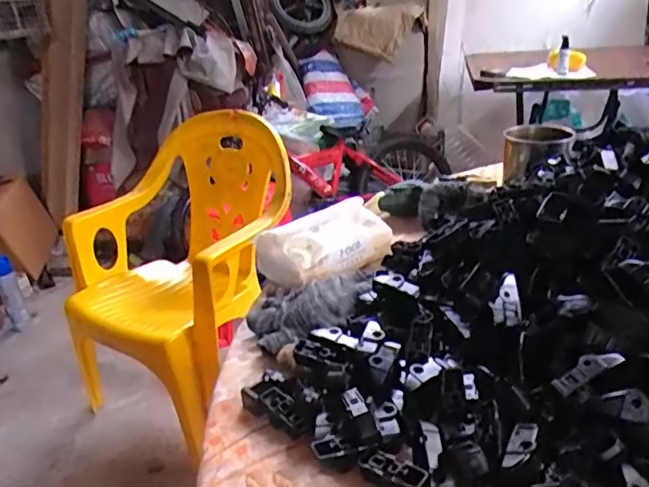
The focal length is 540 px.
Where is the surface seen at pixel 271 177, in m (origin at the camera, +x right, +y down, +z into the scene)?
(-0.150, -0.186, 1.524)

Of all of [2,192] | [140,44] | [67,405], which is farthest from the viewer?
[140,44]

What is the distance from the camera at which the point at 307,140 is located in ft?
7.48

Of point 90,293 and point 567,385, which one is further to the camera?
point 90,293

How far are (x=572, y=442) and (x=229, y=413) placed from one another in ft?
0.83

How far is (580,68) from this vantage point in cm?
197.3

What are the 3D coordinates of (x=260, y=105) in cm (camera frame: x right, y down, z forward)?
(-26.6, -57.6, 226.5)

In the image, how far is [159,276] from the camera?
152.3 cm

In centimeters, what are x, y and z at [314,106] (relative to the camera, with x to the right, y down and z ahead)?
(-5.3, -69.5, 275.9)

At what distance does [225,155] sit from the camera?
4.927 ft

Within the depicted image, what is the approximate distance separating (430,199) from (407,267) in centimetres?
14.9

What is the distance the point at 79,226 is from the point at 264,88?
122.7cm

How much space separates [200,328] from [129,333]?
0.601ft

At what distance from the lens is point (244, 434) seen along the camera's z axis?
0.41 metres

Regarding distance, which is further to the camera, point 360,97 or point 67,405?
point 360,97

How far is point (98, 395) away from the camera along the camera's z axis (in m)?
1.48

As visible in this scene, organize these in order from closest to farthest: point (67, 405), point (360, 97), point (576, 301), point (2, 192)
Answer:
point (576, 301)
point (67, 405)
point (2, 192)
point (360, 97)

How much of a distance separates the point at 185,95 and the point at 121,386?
1.33 m

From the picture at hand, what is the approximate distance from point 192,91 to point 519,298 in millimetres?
2184

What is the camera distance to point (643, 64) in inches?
76.64

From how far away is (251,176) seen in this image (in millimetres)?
1542

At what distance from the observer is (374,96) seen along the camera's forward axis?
2.86 meters

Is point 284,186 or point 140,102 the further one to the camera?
point 140,102
